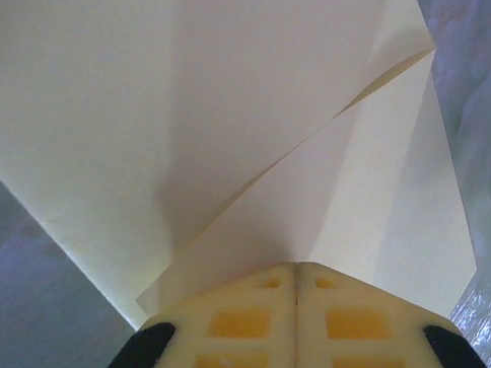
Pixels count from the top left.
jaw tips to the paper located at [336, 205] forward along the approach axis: 12 mm
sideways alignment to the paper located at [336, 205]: Right 10 mm
